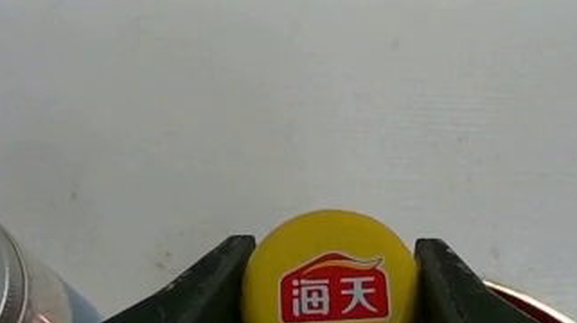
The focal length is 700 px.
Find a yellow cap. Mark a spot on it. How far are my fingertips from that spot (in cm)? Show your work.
Where the fingertips would meet: pixel (334, 255), depth ~ 14.9 cm
Yellow cap: pixel (331, 279), depth ~ 12.3 cm
Forward = object depth - fingertip depth = 12.3 - 14.9 = -2.6 cm
Right of the fingertips ~ 0.0 cm
Down from the fingertips ~ 0.1 cm
Straight-line distance = sqrt(forward**2 + right**2 + down**2) = sqrt((-2.6)**2 + 0.0**2 + 0.1**2) = 2.6 cm
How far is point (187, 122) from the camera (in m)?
0.379
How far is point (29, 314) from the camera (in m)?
0.209
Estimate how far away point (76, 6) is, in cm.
40.1
